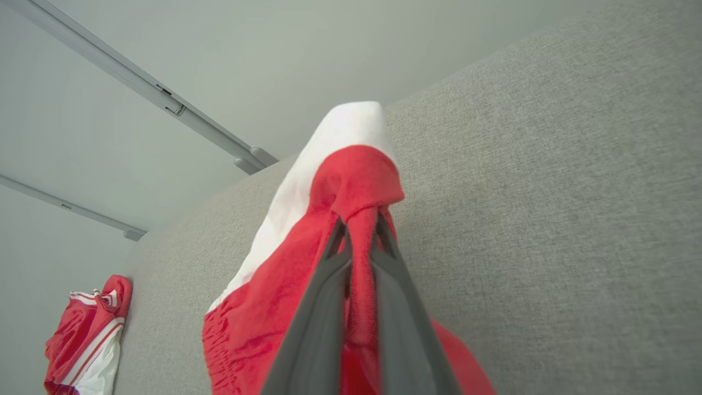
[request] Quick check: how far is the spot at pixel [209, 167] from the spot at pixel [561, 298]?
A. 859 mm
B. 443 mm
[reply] A.
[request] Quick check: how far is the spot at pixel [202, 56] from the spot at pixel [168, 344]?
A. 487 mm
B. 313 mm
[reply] A.
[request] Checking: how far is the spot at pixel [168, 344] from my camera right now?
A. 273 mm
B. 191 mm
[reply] A.
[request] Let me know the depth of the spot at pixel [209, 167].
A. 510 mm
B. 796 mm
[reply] B.
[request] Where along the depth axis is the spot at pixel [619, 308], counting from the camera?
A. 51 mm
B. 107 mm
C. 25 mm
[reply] B.
